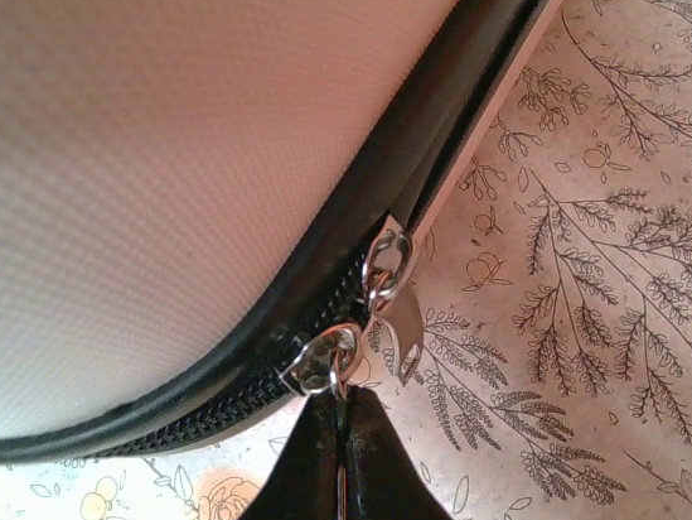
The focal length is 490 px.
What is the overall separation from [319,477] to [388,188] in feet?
0.154

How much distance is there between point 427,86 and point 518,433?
137 millimetres

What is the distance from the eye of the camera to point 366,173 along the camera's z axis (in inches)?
3.12

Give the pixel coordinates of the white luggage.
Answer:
(153, 133)

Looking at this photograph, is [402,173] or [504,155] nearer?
[402,173]

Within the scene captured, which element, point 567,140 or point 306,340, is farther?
point 567,140

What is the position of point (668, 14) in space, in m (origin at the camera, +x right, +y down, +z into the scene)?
(0.147, -0.112, 0.224)

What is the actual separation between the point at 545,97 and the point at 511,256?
0.250ft

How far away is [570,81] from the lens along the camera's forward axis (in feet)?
0.710

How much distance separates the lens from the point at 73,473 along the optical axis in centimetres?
17.9

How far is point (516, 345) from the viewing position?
18.3 centimetres

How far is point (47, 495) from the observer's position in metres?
0.177

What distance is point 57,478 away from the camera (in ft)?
0.587

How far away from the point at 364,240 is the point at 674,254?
0.523 feet

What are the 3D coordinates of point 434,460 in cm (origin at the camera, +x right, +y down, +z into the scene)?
(3.1, 6.9, 17.2)

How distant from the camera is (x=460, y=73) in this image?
0.276 feet

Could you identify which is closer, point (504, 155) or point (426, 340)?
point (426, 340)

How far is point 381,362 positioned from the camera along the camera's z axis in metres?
0.184
